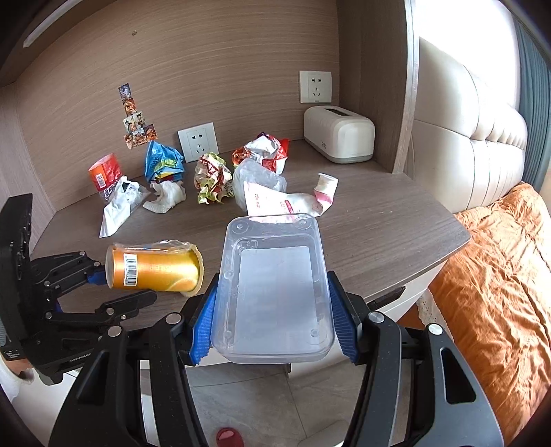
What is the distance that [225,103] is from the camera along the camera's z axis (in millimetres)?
413

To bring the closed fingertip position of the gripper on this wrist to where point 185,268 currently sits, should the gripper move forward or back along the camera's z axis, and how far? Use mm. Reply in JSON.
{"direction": "forward", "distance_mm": 46}

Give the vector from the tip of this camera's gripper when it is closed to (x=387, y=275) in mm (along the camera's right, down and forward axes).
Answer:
(125, 19, 80)

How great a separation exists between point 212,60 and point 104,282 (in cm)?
45.5

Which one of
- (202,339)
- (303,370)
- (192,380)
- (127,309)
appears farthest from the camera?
(192,380)

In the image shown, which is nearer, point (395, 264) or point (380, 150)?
point (395, 264)

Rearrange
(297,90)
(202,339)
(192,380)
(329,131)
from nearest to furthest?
(202,339), (329,131), (297,90), (192,380)

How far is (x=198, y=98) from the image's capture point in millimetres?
389

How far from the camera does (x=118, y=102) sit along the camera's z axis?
323 millimetres

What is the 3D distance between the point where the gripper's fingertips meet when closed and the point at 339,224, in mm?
174

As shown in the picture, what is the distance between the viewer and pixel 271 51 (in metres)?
0.354

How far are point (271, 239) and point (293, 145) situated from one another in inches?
16.93

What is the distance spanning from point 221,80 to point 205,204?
288 mm

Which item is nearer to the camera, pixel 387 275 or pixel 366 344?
pixel 366 344

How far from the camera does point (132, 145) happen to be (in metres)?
0.403

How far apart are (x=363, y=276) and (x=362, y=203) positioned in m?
0.136

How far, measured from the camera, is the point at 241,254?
11.1 centimetres

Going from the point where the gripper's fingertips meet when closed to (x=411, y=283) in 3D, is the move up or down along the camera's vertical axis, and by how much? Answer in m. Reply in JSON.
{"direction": "down", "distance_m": 0.056}

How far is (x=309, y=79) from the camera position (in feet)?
1.358

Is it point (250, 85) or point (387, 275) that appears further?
point (250, 85)

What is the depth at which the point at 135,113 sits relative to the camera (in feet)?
1.174

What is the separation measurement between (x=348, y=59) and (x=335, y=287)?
1.709 ft

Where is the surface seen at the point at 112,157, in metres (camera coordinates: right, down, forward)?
(-0.351, -0.146, 0.338)

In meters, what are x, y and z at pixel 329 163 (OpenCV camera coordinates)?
(0.111, -0.128, 0.412)

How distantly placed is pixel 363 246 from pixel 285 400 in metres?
0.818

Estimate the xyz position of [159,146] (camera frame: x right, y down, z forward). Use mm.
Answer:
(-238, -165, 370)

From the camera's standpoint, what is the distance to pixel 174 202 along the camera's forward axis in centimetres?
32.6
